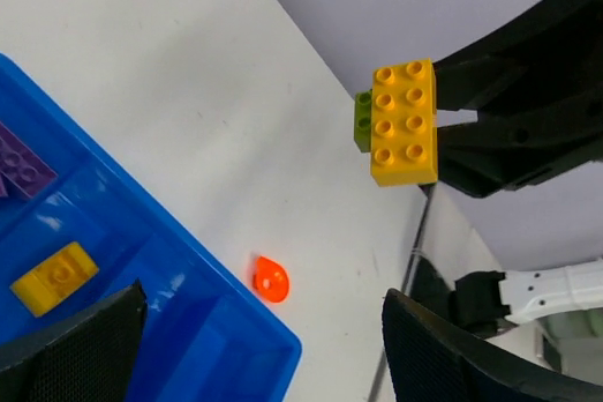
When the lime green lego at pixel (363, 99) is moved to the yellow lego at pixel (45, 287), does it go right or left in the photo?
left
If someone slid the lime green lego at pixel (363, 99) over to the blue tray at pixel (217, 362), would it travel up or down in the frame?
down
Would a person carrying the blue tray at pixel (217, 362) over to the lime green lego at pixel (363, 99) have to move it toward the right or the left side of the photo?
right
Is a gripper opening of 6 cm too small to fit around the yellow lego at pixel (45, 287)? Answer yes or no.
No
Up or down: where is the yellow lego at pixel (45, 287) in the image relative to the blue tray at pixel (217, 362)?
up
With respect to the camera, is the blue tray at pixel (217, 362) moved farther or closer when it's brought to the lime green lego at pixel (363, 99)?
closer
